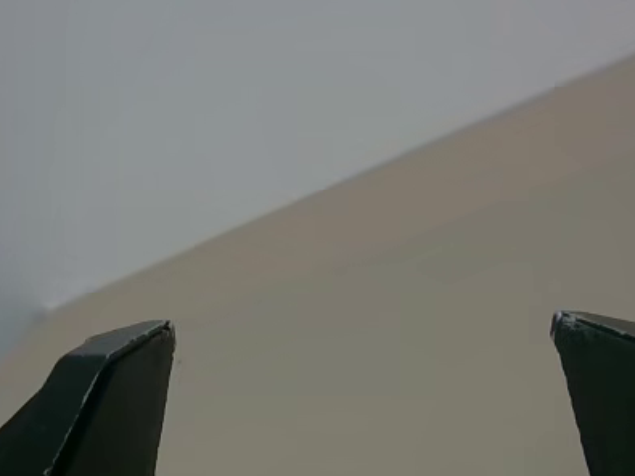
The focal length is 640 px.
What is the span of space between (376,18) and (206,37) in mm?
162

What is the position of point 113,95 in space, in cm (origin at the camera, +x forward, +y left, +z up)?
(65.2, 21.1, 14.7)

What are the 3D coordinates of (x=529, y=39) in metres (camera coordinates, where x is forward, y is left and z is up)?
(0.580, -0.189, 0.177)

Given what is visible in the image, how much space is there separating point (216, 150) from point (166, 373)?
0.59 meters

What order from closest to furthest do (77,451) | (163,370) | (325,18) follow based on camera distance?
(77,451), (163,370), (325,18)

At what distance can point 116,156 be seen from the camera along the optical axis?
690 mm

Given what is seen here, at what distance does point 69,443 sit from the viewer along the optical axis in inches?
2.47

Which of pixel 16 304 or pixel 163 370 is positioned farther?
pixel 16 304

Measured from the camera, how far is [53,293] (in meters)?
0.79

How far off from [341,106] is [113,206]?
29.0cm

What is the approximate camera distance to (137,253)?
2.478 feet

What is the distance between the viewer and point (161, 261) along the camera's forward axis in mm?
773

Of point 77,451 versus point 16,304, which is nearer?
point 77,451

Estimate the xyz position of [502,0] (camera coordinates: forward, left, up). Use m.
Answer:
(0.567, -0.161, 0.207)

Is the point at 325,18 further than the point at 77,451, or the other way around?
the point at 325,18

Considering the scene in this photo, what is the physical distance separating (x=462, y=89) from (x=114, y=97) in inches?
13.74

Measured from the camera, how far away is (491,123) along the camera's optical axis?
1.977ft

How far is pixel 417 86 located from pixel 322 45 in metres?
0.10

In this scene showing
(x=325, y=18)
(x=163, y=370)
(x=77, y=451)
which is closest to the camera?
(x=77, y=451)

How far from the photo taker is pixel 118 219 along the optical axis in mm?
733

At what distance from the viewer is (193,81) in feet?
2.08

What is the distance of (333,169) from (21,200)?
371mm

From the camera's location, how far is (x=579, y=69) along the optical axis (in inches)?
23.13
